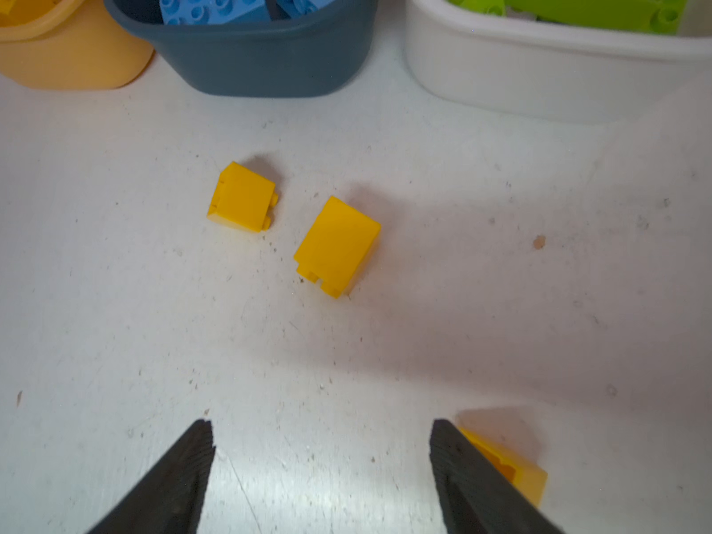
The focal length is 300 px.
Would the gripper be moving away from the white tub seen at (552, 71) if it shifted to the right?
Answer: No
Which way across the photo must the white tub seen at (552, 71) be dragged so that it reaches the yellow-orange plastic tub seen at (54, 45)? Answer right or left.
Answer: left
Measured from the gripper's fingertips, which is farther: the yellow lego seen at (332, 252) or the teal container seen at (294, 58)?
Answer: teal container
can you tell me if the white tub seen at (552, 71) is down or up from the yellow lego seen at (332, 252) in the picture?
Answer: up
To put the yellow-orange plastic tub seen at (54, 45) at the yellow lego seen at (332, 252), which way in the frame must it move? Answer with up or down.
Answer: down
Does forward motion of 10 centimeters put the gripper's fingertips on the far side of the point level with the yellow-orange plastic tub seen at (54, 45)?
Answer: No
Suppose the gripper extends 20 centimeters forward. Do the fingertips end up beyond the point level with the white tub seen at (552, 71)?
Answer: Yes
